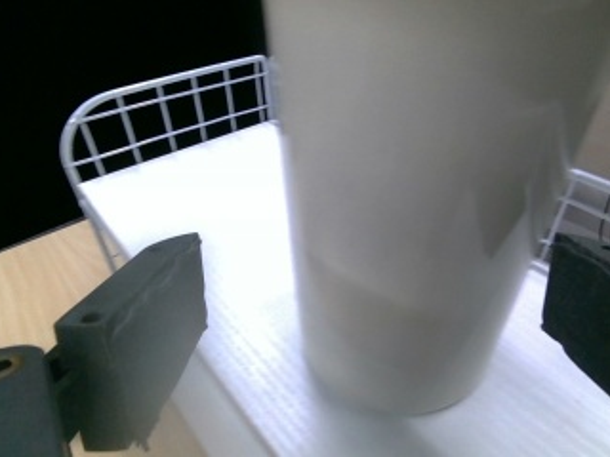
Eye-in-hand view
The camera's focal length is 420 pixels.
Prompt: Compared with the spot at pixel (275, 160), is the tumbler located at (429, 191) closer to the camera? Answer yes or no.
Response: Yes

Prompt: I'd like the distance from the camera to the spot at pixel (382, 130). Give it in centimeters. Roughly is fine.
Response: About 9 centimeters from the camera.

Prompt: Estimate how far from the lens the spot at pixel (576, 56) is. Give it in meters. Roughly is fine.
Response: Around 0.07 meters.

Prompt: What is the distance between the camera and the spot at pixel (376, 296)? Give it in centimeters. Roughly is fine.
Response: The spot at pixel (376, 296) sits about 11 centimeters away.

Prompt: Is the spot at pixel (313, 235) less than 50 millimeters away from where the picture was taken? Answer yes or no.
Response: No

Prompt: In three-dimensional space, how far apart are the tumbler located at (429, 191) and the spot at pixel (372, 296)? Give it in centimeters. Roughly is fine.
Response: 4 centimeters

